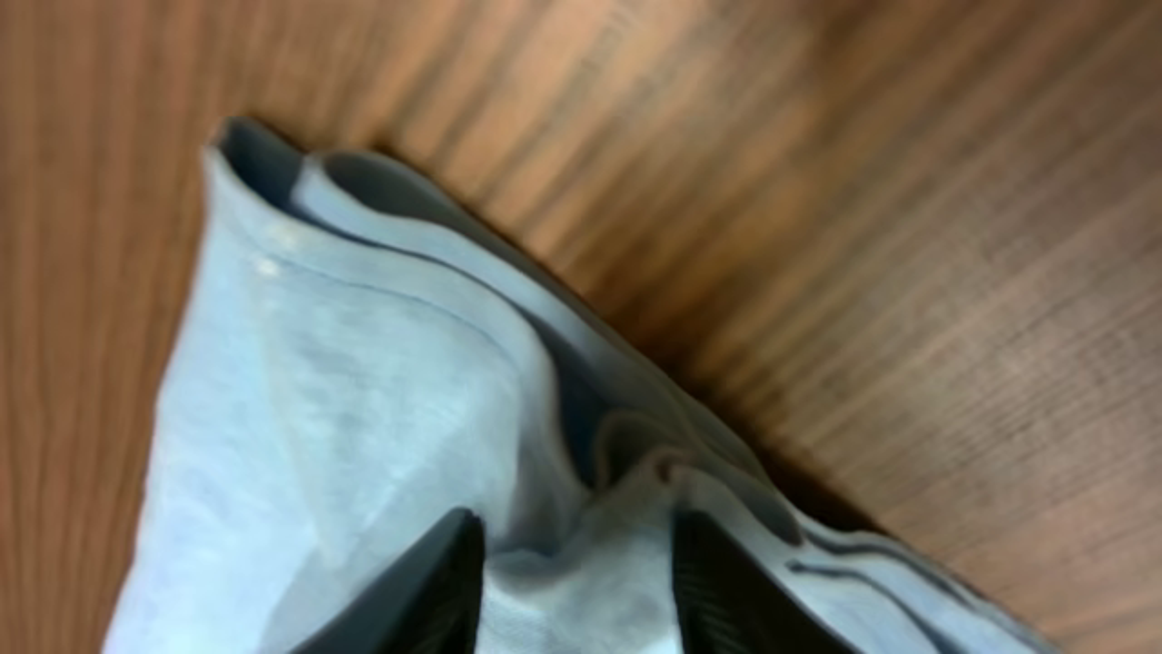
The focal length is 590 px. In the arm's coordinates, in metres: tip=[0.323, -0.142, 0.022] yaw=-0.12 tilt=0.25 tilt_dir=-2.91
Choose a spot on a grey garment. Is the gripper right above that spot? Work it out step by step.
Grey garment: at (402, 384)
Going straight down, the gripper lands at: (589, 493)
Error right in the picture ~ -0.040 m
Error up in the picture ~ 0.010 m
Picture right, in the arm's axes = (cos(yaw), sin(yaw)) = (cos(-0.12), sin(-0.12)) = (0.993, -0.120)
Picture up, in the arm's axes = (-sin(yaw), cos(yaw)) = (0.120, 0.993)
Move = error right * picture right + error up * picture up = -0.040 * (0.993, -0.120) + 0.010 * (0.120, 0.993) = (-0.039, 0.015) m
New position = tip + move = (0.323, -0.142) + (-0.039, 0.015) = (0.284, -0.127) m
Length of the move = sqrt((-0.039)**2 + 0.015**2) = 0.042 m
Lined up (within 0.02 m)? 0.042 >= 0.02, so no
